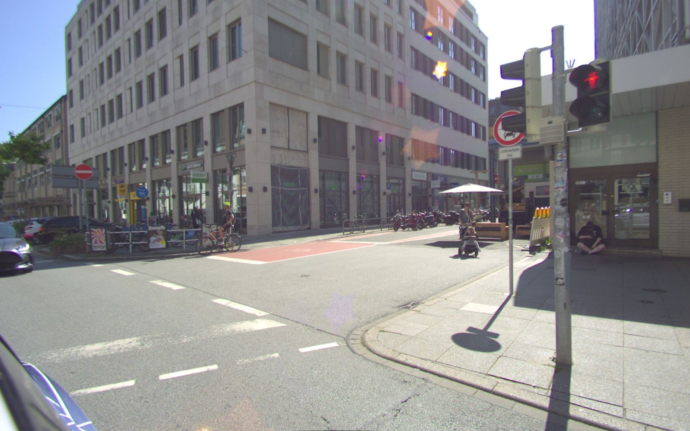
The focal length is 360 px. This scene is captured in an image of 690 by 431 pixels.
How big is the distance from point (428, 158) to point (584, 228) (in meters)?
27.8

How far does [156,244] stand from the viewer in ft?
46.6

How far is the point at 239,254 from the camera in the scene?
1371cm

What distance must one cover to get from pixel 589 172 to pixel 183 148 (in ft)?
82.5

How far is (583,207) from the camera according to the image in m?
12.9

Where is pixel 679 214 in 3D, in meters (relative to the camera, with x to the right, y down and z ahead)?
(8.96, 0.01, 9.46)

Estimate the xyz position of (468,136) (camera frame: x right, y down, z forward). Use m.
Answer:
(16.76, -9.86, 46.57)

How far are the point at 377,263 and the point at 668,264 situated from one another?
271 inches

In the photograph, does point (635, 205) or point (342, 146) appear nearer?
point (635, 205)

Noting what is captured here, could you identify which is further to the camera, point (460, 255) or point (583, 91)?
point (460, 255)

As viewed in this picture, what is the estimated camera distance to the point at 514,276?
7.75m

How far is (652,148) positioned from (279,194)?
17.3m

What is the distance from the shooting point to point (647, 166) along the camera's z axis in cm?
1017

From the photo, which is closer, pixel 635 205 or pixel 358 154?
pixel 635 205

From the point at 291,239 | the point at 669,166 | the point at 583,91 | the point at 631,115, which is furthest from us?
the point at 291,239

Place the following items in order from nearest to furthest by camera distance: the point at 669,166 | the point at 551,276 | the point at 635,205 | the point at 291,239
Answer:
the point at 551,276 < the point at 669,166 < the point at 635,205 < the point at 291,239

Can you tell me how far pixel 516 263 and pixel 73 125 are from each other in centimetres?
5388

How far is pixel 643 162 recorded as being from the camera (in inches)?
403

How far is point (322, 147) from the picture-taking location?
82.0 ft

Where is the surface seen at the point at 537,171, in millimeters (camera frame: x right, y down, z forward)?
(11794, -2507, 21406)

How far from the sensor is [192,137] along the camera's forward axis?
83.9 feet

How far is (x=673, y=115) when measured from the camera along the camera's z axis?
9.47 meters

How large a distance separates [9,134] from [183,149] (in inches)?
463
